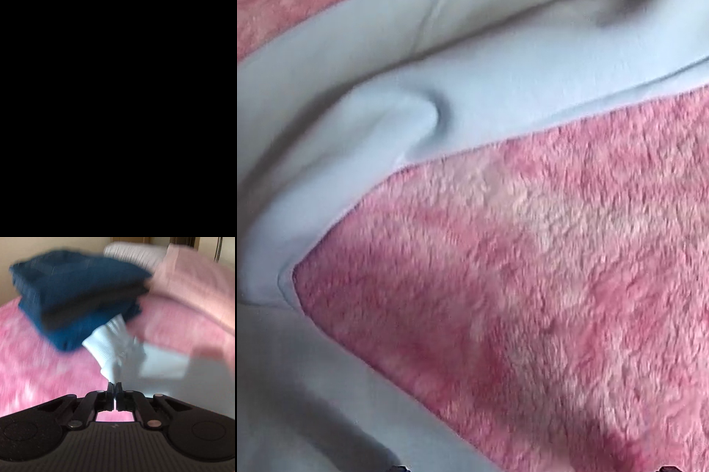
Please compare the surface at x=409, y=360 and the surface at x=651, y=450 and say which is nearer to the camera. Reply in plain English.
Of the surface at x=409, y=360 and the surface at x=651, y=450, nearest the camera position is the surface at x=651, y=450.
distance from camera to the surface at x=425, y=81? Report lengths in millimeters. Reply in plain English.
The surface at x=425, y=81 appears at a camera distance of 219mm.
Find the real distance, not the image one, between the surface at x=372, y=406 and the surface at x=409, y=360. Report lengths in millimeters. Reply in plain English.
The surface at x=409, y=360 lies at a distance from the surface at x=372, y=406 of about 20mm.
